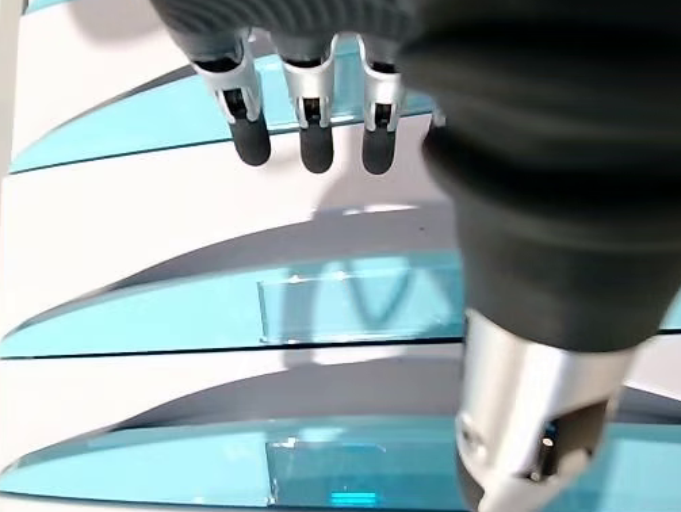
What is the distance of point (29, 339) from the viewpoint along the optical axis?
0.203 metres

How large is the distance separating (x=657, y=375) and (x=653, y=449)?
0.085ft

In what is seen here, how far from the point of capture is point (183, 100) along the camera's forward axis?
8.43 inches

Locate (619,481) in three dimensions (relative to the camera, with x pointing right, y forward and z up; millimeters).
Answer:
(94, 139, -76)

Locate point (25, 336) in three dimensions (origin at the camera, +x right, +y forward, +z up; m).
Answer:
(-0.156, 0.204, -0.040)

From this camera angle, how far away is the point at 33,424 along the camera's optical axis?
0.195 m

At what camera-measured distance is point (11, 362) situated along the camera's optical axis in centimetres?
20.6

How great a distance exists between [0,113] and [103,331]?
0.159 m

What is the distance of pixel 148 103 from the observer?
0.218 m

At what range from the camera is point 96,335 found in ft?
0.632

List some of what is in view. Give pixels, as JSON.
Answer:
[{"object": "blue drawer fronts", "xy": [356, 308]}]

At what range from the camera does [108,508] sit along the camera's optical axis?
17.1 cm

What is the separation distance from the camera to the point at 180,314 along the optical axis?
183mm
